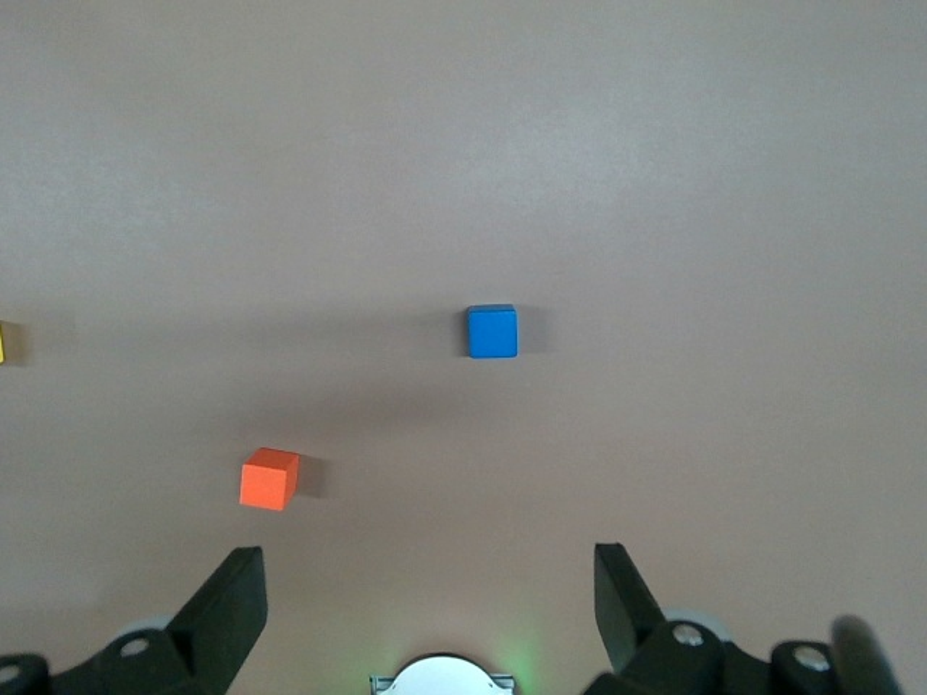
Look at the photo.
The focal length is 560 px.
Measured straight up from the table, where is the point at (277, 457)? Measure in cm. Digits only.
1.8

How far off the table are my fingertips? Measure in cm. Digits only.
47.1

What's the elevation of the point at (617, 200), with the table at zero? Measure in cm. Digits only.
0.0

